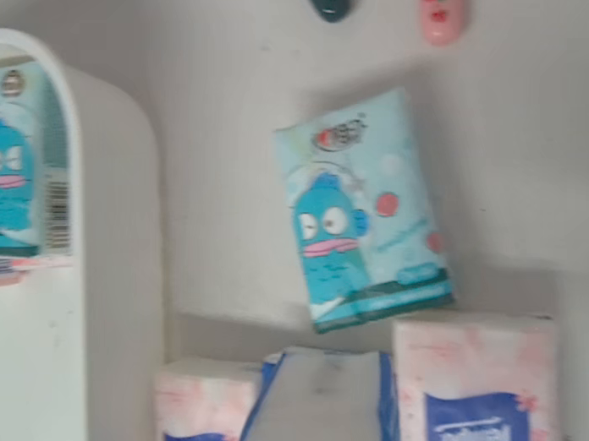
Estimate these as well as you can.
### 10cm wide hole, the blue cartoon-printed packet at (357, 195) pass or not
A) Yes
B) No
A

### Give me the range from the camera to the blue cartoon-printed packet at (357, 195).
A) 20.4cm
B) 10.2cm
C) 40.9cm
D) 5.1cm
A

